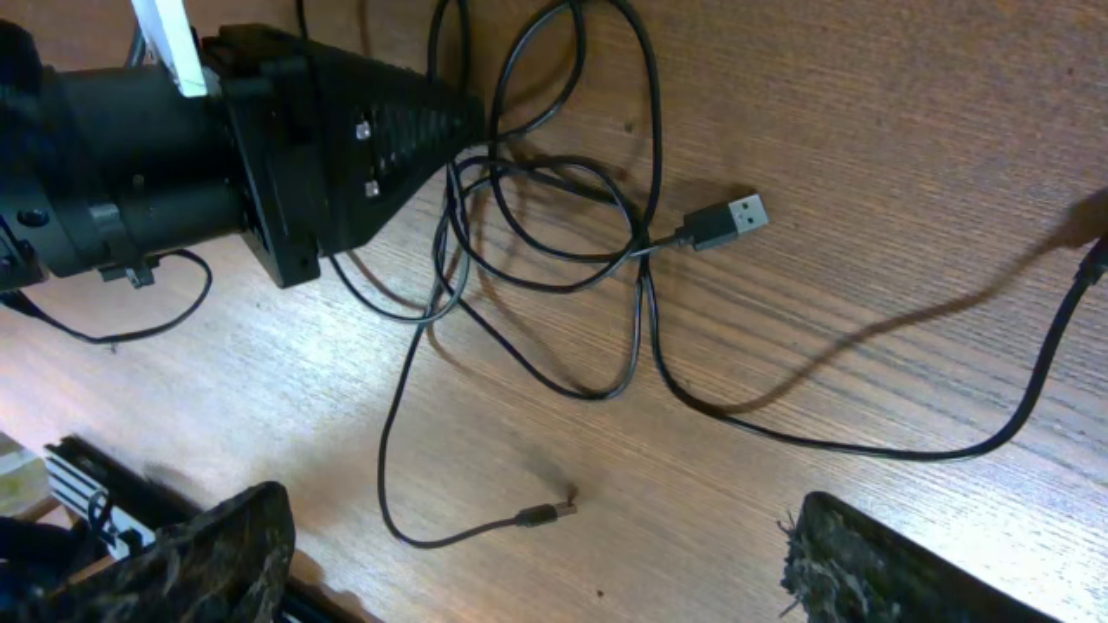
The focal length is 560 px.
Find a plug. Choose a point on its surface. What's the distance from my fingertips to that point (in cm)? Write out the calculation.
Where the fingertips would meet: pixel (548, 516), depth ≈ 9.5 cm
Plug: pixel (721, 222), depth ≈ 22.0 cm
Ahead = object depth - fingertip depth = 22.0 - 9.5 = 12.5 cm
Right of the fingertips ≈ 6.8 cm
Down from the fingertips ≈ -6.9 cm
Distance = sqrt(ahead^2 + right^2 + down^2) = sqrt(12.5^2 + 6.8^2 + (-6.9)^2) = 15.8 cm
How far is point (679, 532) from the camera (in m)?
0.28
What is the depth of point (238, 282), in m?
0.36
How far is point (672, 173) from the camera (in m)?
0.23
